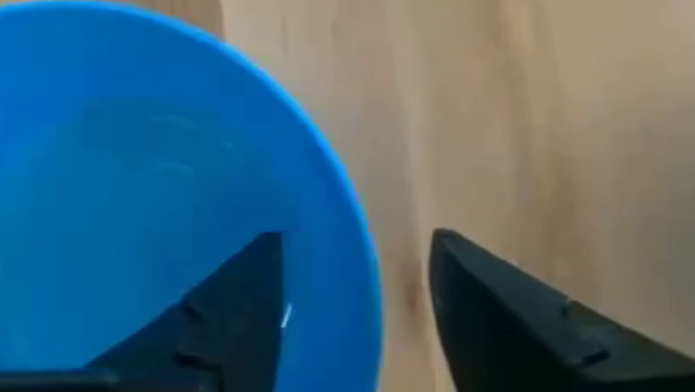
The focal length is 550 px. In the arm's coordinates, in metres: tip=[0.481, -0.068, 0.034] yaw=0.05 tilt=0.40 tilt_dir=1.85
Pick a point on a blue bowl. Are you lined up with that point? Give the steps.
Blue bowl: at (65, 155)
Going straight down, the gripper lands at: (362, 231)
Offset right in the image ≈ -0.073 m
Offset up in the image ≈ 0.020 m
Image right, in the arm's axes = (cos(yaw), sin(yaw)) = (cos(0.05), sin(0.05)) = (0.999, 0.050)
Image up, in the arm's axes = (-sin(yaw), cos(yaw)) = (-0.050, 0.999)
Move = offset right × image right + offset up × image up = -0.073 × (0.999, 0.050) + 0.020 × (-0.050, 0.999) = (-0.074, 0.016) m
Target = tip + move = (0.481, -0.068) + (-0.074, 0.016) = (0.407, -0.052) m
Length of the move = √((-0.074)² + 0.016²) = 0.076 m
Lined up (within 0.02 m)? 0.076 ≥ 0.02, so no
